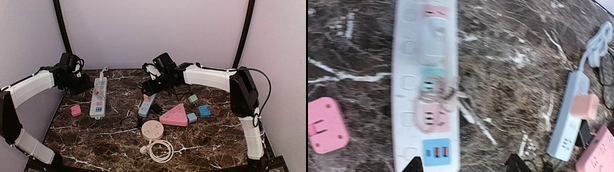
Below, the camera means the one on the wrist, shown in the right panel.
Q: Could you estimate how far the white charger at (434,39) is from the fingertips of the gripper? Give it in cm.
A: 16.2 cm
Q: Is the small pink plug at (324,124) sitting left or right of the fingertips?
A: left
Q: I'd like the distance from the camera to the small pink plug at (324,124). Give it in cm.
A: 17.7 cm
